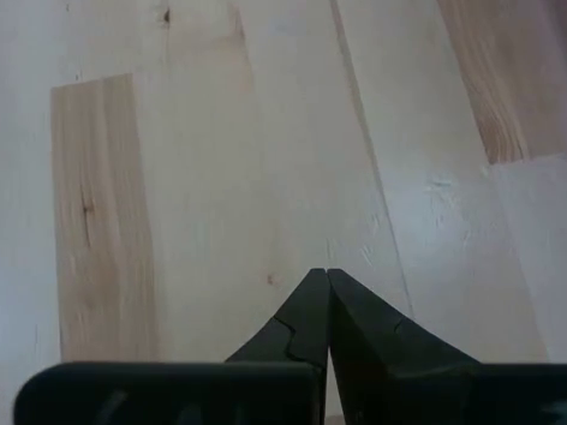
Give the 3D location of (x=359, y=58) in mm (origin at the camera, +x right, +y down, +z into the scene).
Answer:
(33, -67, 168)

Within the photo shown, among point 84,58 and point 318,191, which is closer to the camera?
point 318,191

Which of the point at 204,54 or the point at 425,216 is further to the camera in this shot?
the point at 204,54

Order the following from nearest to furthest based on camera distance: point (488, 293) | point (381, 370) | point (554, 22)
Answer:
point (381, 370)
point (488, 293)
point (554, 22)

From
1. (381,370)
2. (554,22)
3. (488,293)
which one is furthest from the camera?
(554,22)

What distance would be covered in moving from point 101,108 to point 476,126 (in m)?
0.16

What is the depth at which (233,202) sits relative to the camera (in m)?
0.16

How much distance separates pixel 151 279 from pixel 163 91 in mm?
81

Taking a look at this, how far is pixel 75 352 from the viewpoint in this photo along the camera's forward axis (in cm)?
14.7

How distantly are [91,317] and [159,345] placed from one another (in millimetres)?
29

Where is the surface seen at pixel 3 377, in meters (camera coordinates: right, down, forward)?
(-0.106, 0.063, 0.147)

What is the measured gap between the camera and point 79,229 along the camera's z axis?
15.8cm

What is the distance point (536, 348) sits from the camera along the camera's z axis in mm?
137

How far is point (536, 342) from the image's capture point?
0.14m

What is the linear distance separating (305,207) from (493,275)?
75 millimetres

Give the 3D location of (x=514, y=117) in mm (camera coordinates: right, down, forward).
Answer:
(95, -39, 157)

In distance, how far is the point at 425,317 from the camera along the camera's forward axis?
14.2cm

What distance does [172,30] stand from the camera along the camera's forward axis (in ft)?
0.58

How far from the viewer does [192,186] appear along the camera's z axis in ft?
0.52

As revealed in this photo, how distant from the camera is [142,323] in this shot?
148 mm

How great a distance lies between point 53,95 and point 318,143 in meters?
0.12

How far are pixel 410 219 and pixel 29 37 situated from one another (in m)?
0.19

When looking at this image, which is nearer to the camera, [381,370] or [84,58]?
[381,370]
